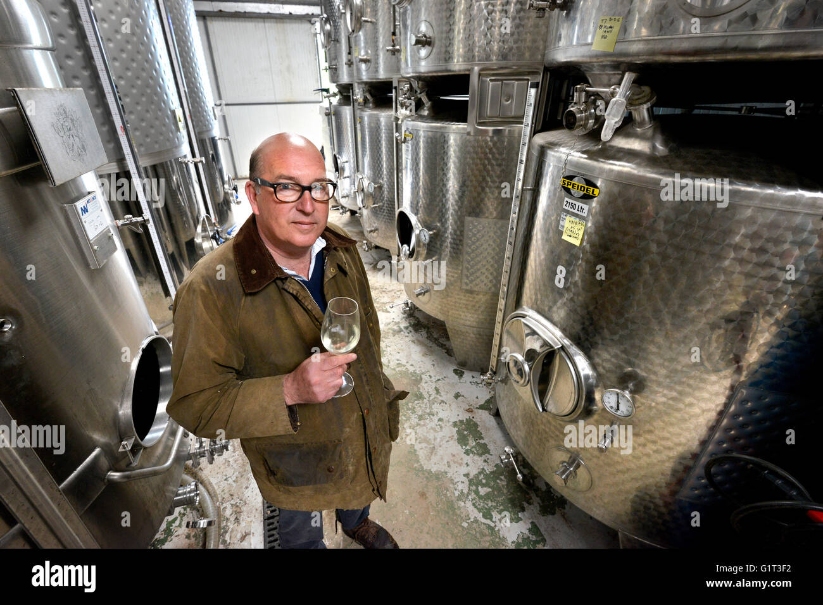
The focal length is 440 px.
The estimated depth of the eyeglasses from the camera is 88.2 cm.
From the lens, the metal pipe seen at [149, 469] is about 103.2 cm away.
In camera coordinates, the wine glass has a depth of 85.0 cm.
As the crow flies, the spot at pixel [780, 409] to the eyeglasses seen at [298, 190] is 105.0 cm.
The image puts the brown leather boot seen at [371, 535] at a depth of 131.8 cm.
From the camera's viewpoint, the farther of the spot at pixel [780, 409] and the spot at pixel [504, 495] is the spot at pixel [504, 495].
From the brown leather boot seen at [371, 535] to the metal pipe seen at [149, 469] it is 65.1 cm.
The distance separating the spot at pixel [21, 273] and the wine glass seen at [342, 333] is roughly 58.5 cm.
